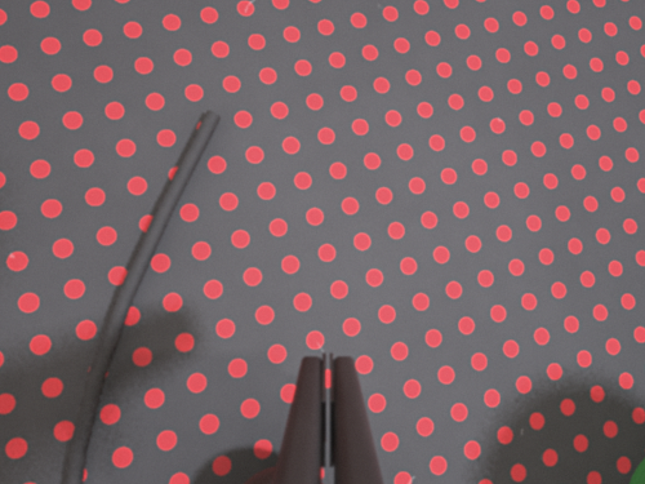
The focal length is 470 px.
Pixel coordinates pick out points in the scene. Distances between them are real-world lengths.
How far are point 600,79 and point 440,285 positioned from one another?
130 mm

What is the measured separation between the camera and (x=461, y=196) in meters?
0.203

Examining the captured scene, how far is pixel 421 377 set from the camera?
19.0cm

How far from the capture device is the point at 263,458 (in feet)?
0.574

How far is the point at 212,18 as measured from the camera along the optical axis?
0.195 metres

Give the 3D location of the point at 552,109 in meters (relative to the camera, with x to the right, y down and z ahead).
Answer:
(0.106, -0.061, 0.218)

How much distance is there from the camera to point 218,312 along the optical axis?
0.179 m

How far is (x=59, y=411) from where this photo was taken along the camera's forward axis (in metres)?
0.165

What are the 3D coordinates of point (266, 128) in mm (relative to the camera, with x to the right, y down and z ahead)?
(-23, -46, 192)

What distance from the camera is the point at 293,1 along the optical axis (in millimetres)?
202

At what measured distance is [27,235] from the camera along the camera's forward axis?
17.1 centimetres

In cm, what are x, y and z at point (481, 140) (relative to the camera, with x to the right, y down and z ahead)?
(7.0, -4.5, 20.9)

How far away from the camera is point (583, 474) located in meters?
0.196
